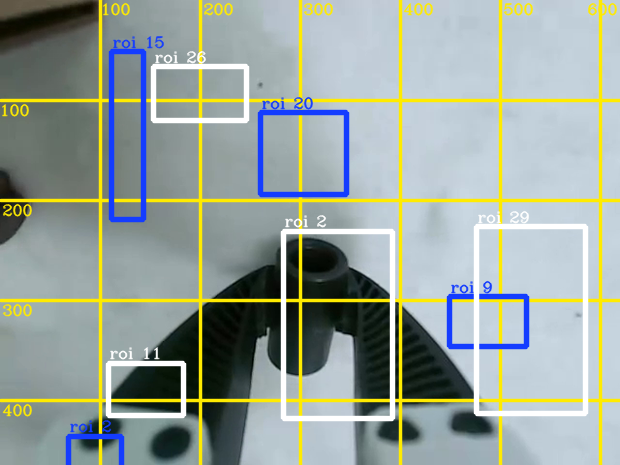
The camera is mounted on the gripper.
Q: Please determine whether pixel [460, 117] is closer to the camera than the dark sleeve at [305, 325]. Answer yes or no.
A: yes
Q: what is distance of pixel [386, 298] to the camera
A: 113 mm
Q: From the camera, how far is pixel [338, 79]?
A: 96 mm
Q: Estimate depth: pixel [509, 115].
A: 97 mm
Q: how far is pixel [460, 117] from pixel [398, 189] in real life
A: 22 mm
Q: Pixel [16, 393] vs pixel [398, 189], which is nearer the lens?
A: pixel [398, 189]
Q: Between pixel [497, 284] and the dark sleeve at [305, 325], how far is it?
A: 55 mm
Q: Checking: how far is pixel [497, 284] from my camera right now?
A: 123 mm
